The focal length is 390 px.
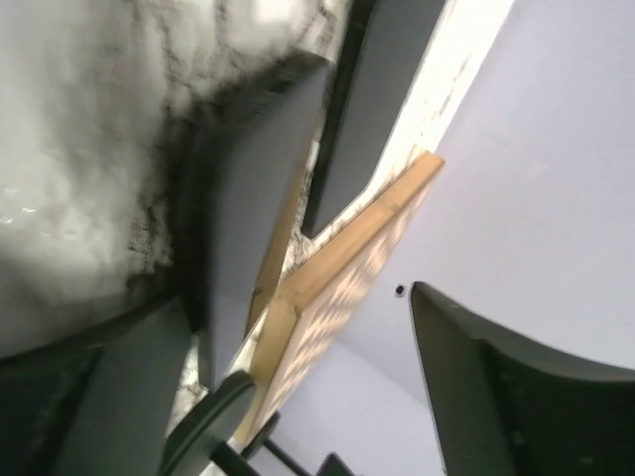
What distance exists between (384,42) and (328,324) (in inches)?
12.01

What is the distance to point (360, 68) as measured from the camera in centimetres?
14.5

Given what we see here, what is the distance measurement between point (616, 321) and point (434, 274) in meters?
0.253

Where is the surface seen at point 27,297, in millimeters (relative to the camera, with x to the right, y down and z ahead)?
(-67, 13, 88)

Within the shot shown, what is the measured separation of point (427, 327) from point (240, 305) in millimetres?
79

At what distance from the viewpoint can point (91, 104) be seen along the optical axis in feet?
0.241

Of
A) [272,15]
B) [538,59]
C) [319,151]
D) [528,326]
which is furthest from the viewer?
[528,326]

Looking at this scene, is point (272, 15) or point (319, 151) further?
point (319, 151)

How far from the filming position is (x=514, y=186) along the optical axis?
1.581ft

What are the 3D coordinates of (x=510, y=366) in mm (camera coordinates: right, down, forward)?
(36, 23, 72)

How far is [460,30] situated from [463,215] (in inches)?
12.84

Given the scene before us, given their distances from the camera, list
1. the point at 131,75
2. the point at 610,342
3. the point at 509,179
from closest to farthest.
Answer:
the point at 131,75, the point at 509,179, the point at 610,342

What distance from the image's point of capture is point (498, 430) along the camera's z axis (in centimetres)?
7.4

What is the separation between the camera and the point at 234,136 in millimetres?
95

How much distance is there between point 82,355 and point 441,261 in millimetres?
601

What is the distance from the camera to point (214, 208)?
0.101m

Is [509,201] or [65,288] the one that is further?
[509,201]

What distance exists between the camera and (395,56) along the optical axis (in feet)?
0.544

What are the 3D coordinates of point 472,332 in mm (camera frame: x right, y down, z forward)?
(37, 22, 93)

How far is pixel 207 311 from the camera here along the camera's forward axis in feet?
0.442

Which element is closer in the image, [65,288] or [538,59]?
[65,288]

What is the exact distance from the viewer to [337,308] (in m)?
0.395

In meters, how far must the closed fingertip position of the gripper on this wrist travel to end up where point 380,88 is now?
0.098

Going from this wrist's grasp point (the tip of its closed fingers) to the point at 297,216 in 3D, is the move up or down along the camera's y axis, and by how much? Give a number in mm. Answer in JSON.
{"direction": "up", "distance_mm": 33}

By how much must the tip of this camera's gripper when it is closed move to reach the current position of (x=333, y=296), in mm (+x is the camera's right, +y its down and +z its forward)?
(17, 23, 159)

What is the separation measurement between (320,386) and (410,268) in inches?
16.40

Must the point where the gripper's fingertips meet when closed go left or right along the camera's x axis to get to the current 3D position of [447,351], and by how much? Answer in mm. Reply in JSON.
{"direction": "right", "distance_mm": 40}
